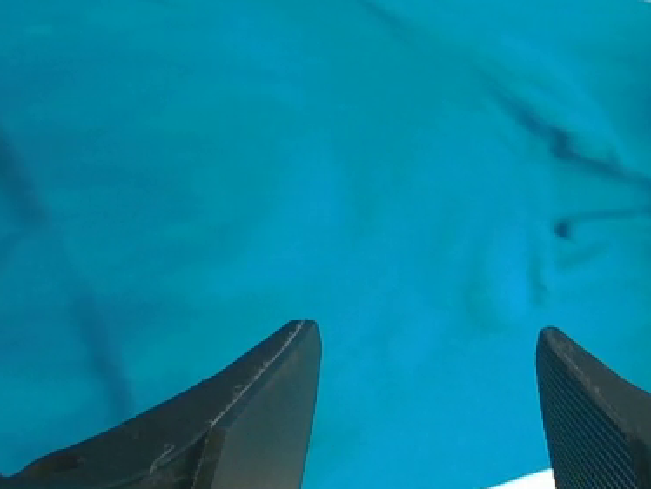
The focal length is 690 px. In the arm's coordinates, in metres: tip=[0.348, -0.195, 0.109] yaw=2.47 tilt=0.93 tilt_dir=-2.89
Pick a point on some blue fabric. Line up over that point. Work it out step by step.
Blue fabric: at (216, 98)
Going straight down, the gripper lands at: (254, 274)
Error right in the image ≈ -0.009 m
Error up in the image ≈ 0.054 m
Image right, in the arm's axes = (cos(yaw), sin(yaw)) = (cos(2.47), sin(2.47)) = (-0.783, 0.622)
Image up, in the arm's axes = (-sin(yaw), cos(yaw)) = (-0.622, -0.783)
Move = error right · image right + error up · image up = -0.009 · (-0.783, 0.622) + 0.054 · (-0.622, -0.783) = (-0.027, -0.048) m
Target = tip + move = (0.348, -0.195) + (-0.027, -0.048) = (0.321, -0.243) m
Distance to move = √((-0.027)² + (-0.048)²) = 0.055 m
Lined up to begin with (within 0.02 m)? 0.055 ≥ 0.02, so no
